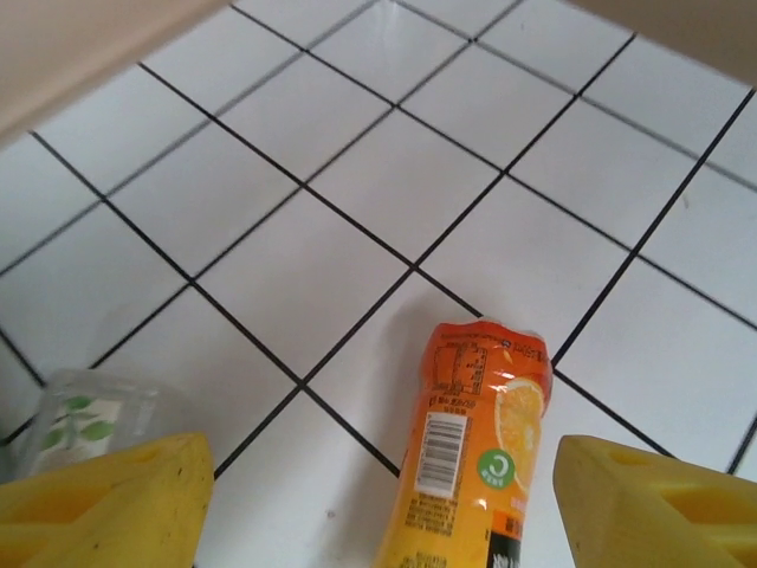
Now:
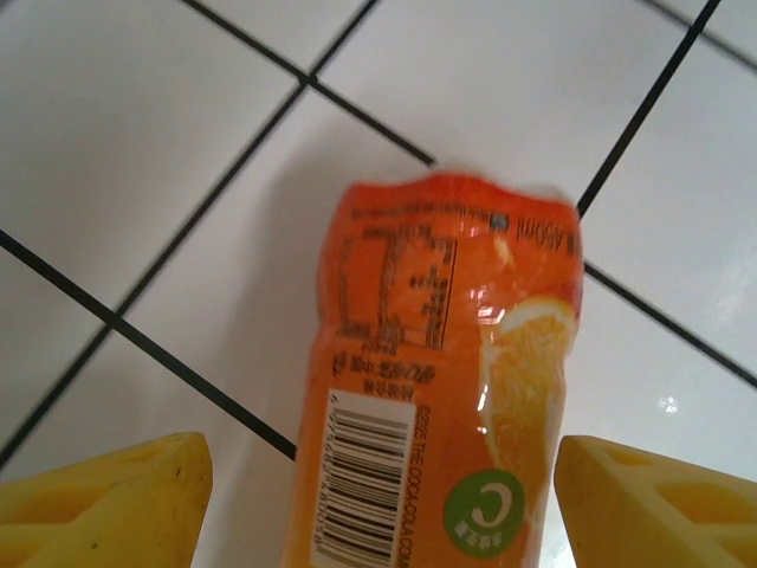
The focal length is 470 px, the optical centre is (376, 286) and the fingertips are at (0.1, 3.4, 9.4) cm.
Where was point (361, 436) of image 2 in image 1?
[441, 431]
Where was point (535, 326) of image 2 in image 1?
[521, 390]
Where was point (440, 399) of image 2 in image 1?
[477, 415]
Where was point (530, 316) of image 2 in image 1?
[519, 385]
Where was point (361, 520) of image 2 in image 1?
[439, 467]
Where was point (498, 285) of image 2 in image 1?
[505, 370]
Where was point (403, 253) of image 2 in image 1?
[464, 354]
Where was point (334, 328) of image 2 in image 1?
[430, 386]
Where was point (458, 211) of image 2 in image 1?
[489, 337]
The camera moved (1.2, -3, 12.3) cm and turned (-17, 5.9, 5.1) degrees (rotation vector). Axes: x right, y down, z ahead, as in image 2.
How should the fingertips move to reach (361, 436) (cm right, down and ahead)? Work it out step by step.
Match in image 1: (441, 431)
Lens distortion: small
With the camera's turn undone = (441, 431) rotated by (17, -5.9, -5.1) degrees = (396, 283)
Shift in y = 283 − 436 = -153 px
Pixels from centre = 283 − 286 = -3 px
Depth = (focal length × move down − pixels from centre × move ahead) / shift = (470 × (-3) − (-3) × 12.3) / (-153) = (-1410 − (-36.9)) / (-153) = -1373.1 / (-153) = 9.0 cm
Right of the camera = (x − centre x) × depth / focal length = (361 − 376) × 9.0 / 470 = -0.3 cm
Down from the camera = (y − centre y) × depth / focal length = (436 − 286) × 9.0 / 470 = 2.9 cm
From the fingertips = (right, down, depth) − fingertips = (-0.3, 2.9, 9.0) − (0.1, 3.4, 9.4) = (-0.4, -0.5, -0.4) cm
Would the fingertips close on that exact spot? yes
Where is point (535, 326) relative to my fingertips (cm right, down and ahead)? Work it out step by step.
Match in image 1: (521, 390)
Lens distortion: small
With the camera's turn undone = (521, 390) rotated by (17, -5.9, -5.1) degrees = (469, 237)
Shift in y = 237 − 326 = -89 px
Pixels from centre = 237 − 286 = -49 px
Depth = (focal length × move down − pixels from centre × move ahead) / shift = (470 × (-3) − (-49) × 12.3) / (-89) = (-1410 − (-602.7)) / (-89) = -807.3 / (-89) = 9.1 cm
Right of the camera = (x − centre x) × depth / focal length = (535 − 376) × 9.1 / 470 = 3.1 cm
Down from the camera = (y − centre y) × depth / focal length = (326 − 286) × 9.1 / 470 = 0.8 cm
From the fingertips = (right, down, depth) − fingertips = (3.1, 0.8, 9.1) − (0.1, 3.4, 9.4) = (3.0, -2.6, -0.3) cm
Would the fingertips close on that exact spot? no
